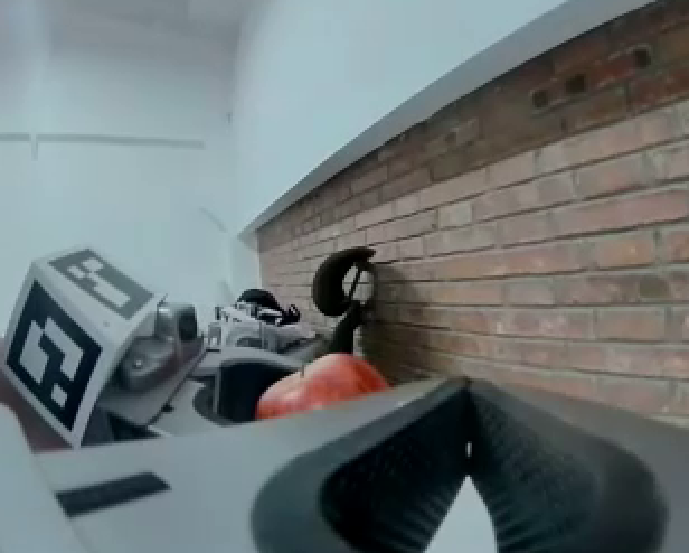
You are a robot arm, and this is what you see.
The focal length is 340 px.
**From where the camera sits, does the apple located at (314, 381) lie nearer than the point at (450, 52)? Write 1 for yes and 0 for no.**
1

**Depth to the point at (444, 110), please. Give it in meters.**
0.669 meters

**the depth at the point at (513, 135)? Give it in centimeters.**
51.2 centimeters

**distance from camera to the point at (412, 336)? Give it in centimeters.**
87.5 centimeters

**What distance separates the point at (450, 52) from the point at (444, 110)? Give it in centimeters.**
21.6 centimeters

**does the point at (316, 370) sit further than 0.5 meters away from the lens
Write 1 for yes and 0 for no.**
0

